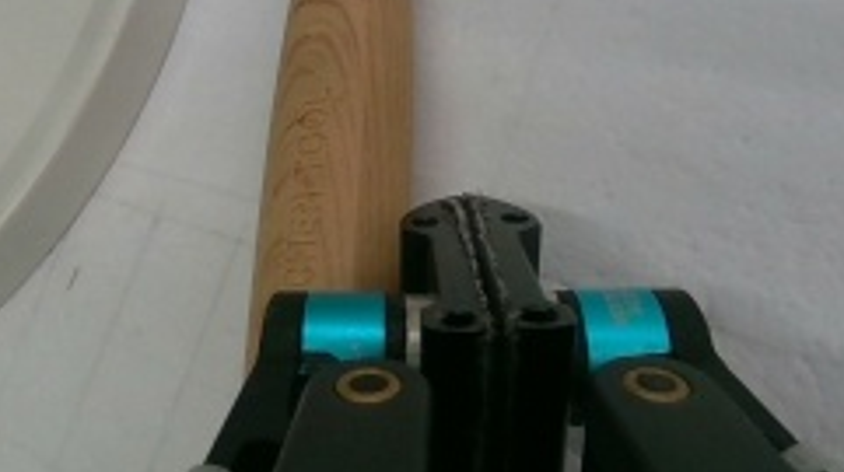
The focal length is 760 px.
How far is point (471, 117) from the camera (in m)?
0.119
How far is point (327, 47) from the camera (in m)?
0.118
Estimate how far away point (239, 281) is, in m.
0.127
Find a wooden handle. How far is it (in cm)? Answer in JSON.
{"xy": [337, 190], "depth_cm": 9.6}
